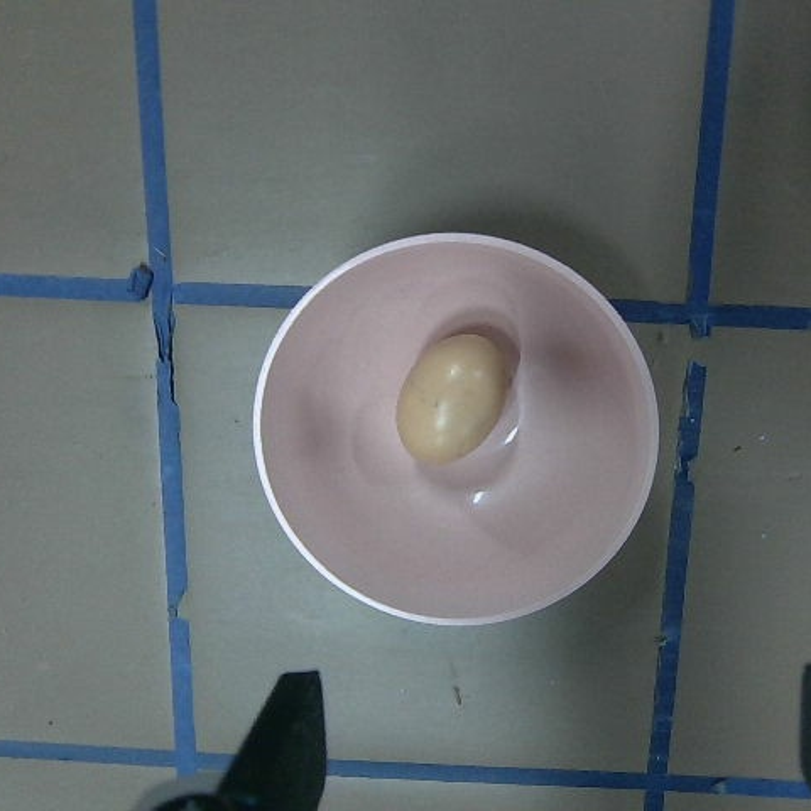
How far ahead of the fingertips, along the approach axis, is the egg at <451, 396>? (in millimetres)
About 163 mm.

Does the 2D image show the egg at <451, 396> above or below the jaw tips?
In the 2D image, the egg at <451, 396> is above the jaw tips.

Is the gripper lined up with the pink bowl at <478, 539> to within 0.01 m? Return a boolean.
False

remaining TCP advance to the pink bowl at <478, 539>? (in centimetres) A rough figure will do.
Around 17 cm to go.

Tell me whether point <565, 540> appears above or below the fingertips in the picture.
Point <565, 540> appears above the fingertips in the picture.

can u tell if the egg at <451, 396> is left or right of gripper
The answer is left.

